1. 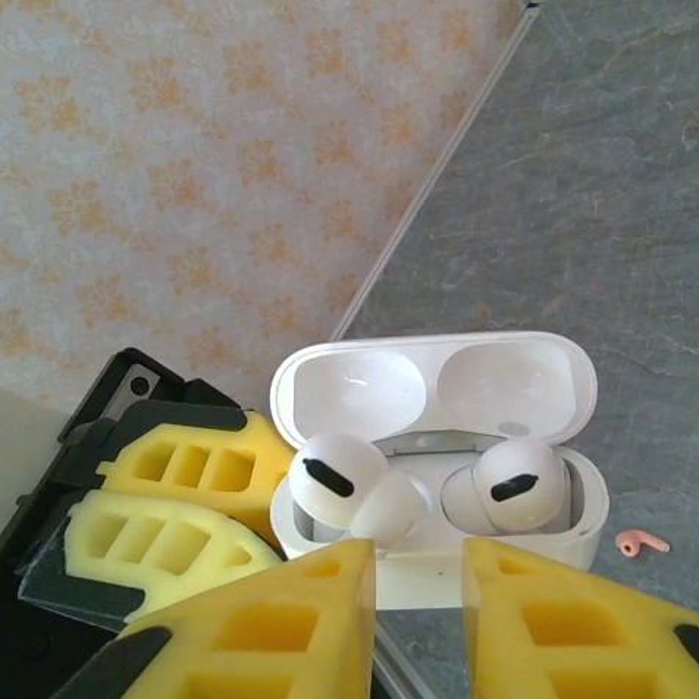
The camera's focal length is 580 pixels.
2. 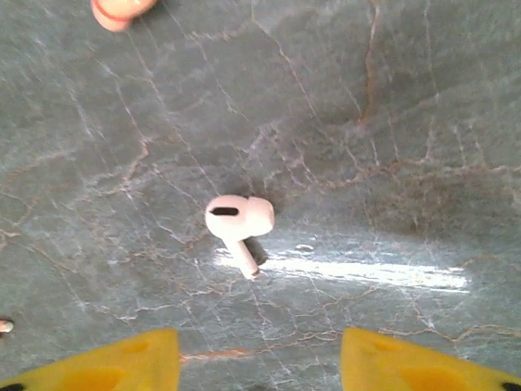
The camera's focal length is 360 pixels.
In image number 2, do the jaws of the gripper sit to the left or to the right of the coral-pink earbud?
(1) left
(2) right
2
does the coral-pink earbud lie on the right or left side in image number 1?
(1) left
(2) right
2
